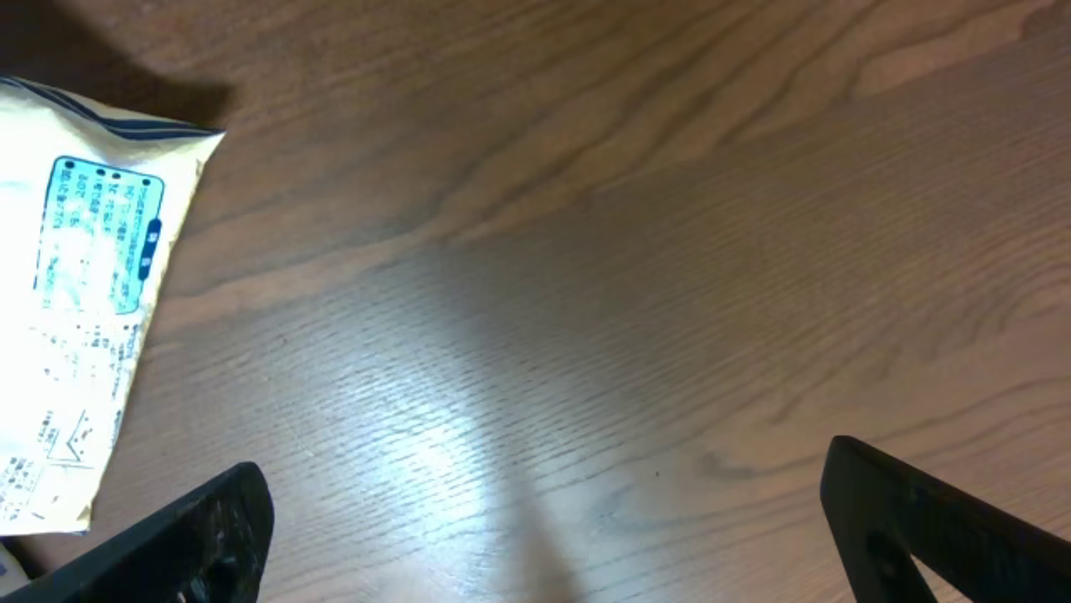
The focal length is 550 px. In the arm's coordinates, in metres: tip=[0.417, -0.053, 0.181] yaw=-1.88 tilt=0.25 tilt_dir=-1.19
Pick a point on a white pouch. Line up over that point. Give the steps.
White pouch: pixel (102, 164)
Spot straight below the gripper: (461, 270)
Gap right in the picture ≈ -0.132 m
Gap up in the picture ≈ 0.054 m
Picture right, in the arm's axes = (cos(yaw), sin(yaw)) = (cos(-1.88), sin(-1.88)) = (-0.304, -0.953)
Picture up, in the arm's axes = (-sin(yaw), cos(yaw)) = (0.953, -0.304)
Move = gap right · picture right + gap up · picture up = -0.132 · (-0.304, -0.953) + 0.054 · (0.953, -0.304) = (0.092, 0.109) m
Goal = tip + move = (0.417, -0.053) + (0.092, 0.109) = (0.509, 0.056) m
Length of the move = √(0.092² + 0.109²) = 0.143 m
Lined up to begin with (within 0.02 m)? 0.143 ≥ 0.02, so no
